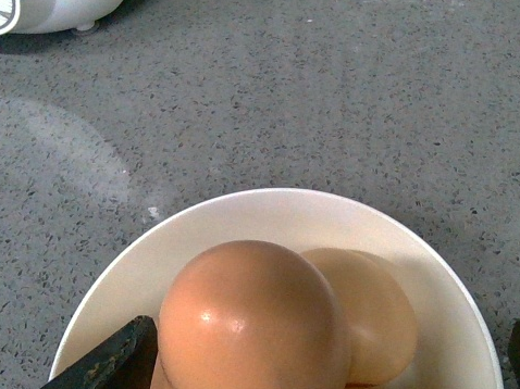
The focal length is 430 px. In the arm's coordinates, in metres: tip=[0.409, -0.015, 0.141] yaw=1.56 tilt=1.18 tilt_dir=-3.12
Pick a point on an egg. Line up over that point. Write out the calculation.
Egg: pixel (252, 337)
Spot straight below the gripper: (325, 330)
Error right in the image ≈ -0.014 m
Error up in the image ≈ -0.009 m
Image right, in the arm's axes = (cos(yaw), sin(yaw)) = (cos(1.56), sin(1.56)) = (0.011, 1.000)
Image up, in the arm's axes = (-sin(yaw), cos(yaw)) = (-1.000, 0.011)
Move = error right × image right + error up × image up = -0.014 × (0.011, 1.000) + (-0.009) × (-1.000, 0.011) = (0.009, -0.014) m
New position = tip + move = (0.409, -0.015) + (0.009, -0.014) = (0.418, -0.029) m
Distance to move = √(0.009² + (-0.014)²) = 0.017 m
Lined up before moving (within 0.02 m)? 0.017 < 0.02, so yes
